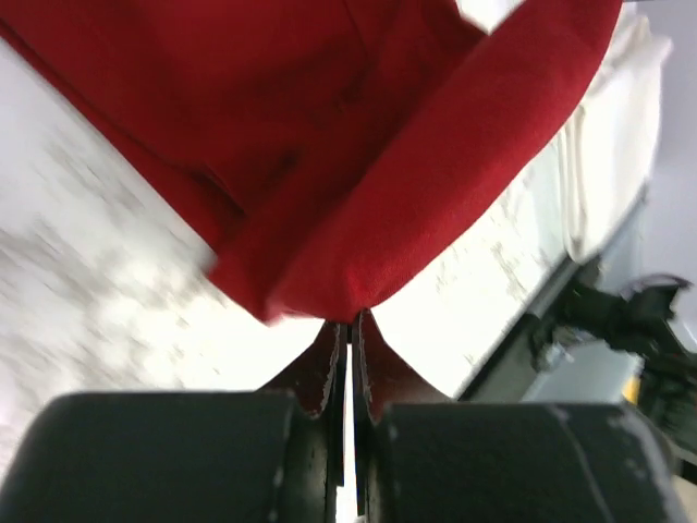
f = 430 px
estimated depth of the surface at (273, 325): 27.9 centimeters
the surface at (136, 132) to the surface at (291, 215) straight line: 8.7 centimeters
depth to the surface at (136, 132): 19.5 centimeters
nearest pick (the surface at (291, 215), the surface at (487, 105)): the surface at (487, 105)
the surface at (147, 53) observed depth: 19.0 centimeters
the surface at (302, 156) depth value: 24.7 centimeters
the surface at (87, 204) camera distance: 19.3 centimeters
